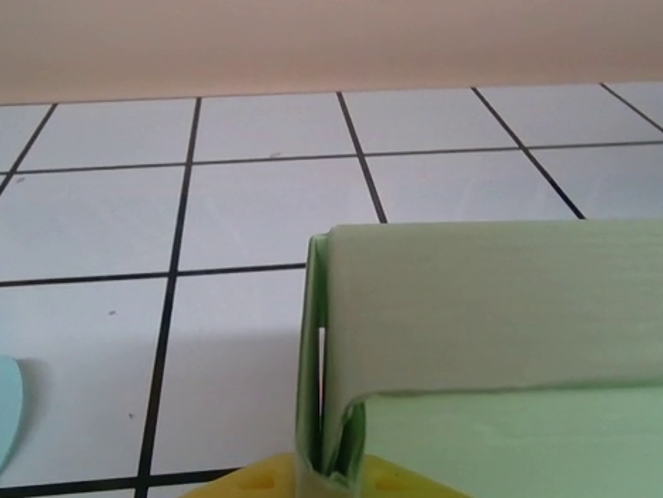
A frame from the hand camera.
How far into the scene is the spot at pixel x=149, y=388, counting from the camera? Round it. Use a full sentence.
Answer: By my estimate, the spot at pixel x=149, y=388 is 0.19 meters from the camera.
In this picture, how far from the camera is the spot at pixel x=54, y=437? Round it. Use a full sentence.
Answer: The estimated depth of the spot at pixel x=54, y=437 from the camera is 0.17 meters.
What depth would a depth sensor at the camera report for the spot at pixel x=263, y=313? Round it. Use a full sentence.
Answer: From the lens, the spot at pixel x=263, y=313 is about 0.22 meters away.
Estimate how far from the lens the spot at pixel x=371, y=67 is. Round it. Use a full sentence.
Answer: By my estimate, the spot at pixel x=371, y=67 is 0.44 meters from the camera.
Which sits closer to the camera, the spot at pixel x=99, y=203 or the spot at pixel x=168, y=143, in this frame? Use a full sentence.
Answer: Out of the spot at pixel x=99, y=203 and the spot at pixel x=168, y=143, closest to the camera is the spot at pixel x=99, y=203.
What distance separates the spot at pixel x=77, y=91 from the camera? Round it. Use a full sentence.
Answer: The camera sees the spot at pixel x=77, y=91 at a depth of 0.41 meters.
